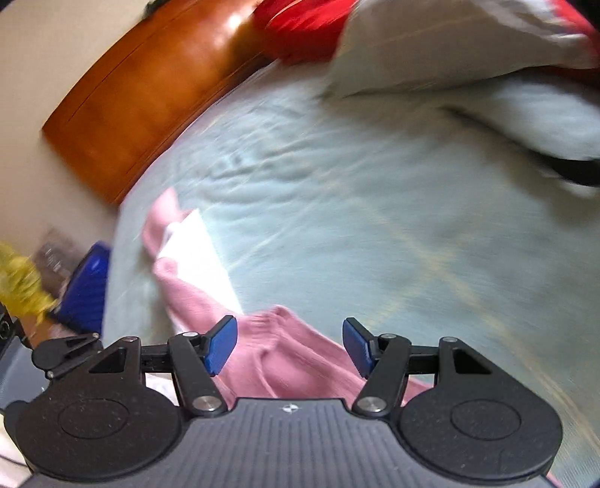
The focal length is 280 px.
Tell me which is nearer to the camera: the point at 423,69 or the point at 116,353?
the point at 116,353

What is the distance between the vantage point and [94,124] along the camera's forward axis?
0.855 metres

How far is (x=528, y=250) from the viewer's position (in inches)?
5.46

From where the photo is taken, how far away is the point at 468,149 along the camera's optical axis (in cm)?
21.2

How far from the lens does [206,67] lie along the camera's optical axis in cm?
93.7

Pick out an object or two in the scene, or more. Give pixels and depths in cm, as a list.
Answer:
- wooden headboard [150,94]: 90.1 cm
- pink collar [285,372]: 18.5 cm

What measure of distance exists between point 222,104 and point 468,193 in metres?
0.981

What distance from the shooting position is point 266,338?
0.211m

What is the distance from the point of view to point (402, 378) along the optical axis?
6.6cm

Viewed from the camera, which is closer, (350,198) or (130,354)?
(130,354)

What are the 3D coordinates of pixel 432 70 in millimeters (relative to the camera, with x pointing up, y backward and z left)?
(238, -262, -180)

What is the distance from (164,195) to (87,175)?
83.1 cm

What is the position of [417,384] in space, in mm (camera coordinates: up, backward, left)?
(-68, -127, -68)

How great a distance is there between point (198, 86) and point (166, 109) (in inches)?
6.55

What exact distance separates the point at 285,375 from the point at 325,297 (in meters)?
0.070

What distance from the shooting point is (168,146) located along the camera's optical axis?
1039 millimetres

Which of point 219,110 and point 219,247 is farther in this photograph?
point 219,110

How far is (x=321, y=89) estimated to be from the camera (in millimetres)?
479
